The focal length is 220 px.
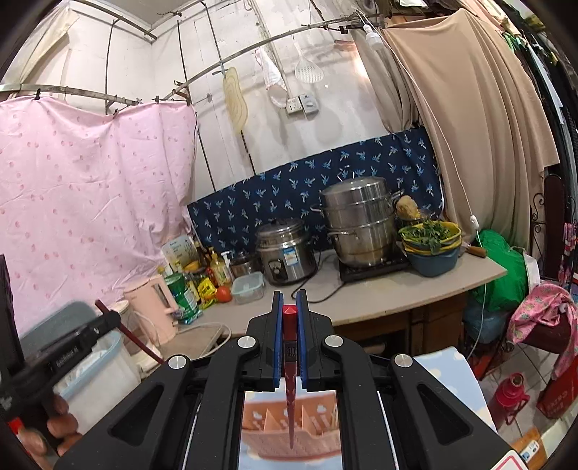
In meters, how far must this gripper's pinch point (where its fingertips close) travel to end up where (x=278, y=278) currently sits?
0.863

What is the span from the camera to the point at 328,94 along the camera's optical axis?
42.40 inches

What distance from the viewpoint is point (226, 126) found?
1217mm

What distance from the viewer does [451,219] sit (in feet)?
2.981

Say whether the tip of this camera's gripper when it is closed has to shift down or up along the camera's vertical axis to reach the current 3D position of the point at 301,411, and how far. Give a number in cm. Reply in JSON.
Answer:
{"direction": "down", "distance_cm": 25.2}

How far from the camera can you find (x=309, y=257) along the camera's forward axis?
1.016 metres

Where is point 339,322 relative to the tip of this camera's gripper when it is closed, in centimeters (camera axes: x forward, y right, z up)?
(52.7, 15.2, -21.2)

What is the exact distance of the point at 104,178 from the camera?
715 mm

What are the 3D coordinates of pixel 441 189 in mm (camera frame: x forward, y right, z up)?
(906, 747, 264)

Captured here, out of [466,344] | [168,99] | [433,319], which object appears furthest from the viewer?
[168,99]

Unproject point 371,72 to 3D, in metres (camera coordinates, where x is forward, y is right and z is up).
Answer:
(0.912, 0.448, 0.939)

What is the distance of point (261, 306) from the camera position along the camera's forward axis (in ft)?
2.919

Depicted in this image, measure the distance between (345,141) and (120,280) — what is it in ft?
4.350

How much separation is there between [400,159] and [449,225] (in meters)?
0.467

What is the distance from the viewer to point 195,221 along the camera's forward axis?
1.325m

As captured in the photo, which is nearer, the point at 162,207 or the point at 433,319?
the point at 433,319

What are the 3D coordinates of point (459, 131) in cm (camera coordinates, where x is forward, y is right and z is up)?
(74.2, 81.1, 53.6)

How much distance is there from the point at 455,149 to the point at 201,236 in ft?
4.998

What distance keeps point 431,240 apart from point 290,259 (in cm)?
57.2

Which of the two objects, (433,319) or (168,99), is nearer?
(433,319)

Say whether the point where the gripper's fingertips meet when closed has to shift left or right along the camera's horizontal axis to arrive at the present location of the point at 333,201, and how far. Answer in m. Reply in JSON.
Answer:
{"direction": "right", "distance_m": 0.158}

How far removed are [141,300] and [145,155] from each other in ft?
2.508

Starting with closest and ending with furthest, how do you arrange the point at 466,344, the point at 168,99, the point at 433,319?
the point at 433,319
the point at 466,344
the point at 168,99

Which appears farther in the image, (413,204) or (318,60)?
(318,60)

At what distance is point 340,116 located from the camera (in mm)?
1107

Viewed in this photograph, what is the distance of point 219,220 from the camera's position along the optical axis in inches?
51.08

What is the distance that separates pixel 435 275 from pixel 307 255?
55.6 centimetres
